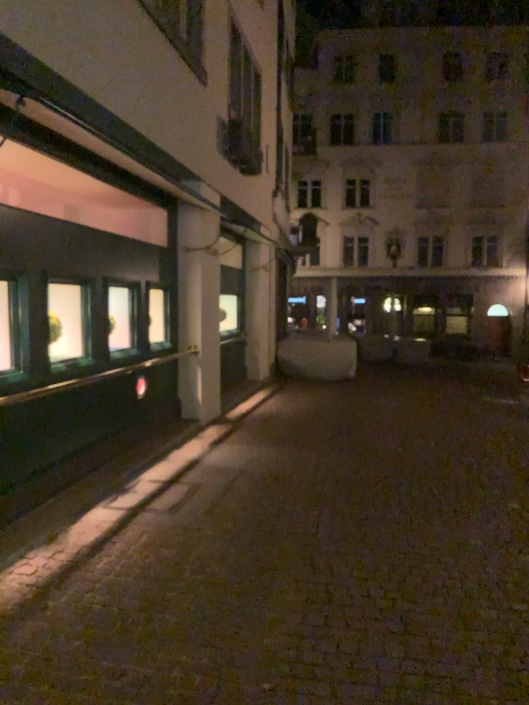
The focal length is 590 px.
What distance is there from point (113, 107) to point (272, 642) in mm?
3947

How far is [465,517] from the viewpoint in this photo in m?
4.50

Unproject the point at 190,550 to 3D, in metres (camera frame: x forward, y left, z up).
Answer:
(3.73, 0.46, -1.30)

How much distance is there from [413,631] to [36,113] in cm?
353

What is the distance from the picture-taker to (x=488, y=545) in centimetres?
399

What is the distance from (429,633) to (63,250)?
12.0 ft

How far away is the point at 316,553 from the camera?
149 inches

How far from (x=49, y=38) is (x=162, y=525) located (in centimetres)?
330

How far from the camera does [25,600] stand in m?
3.06

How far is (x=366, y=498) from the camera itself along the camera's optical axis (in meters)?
4.84

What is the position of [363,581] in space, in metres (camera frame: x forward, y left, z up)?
(3.42, -0.58, -1.36)

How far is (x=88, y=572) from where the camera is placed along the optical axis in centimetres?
338

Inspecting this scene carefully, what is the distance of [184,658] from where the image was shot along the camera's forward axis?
2654mm

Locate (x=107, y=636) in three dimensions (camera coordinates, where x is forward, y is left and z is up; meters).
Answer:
(2.79, 0.73, -1.37)

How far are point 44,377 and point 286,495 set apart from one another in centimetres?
211

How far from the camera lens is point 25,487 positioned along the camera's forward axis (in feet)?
13.7

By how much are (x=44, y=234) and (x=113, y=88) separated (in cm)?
130

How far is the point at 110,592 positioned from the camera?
10.4ft
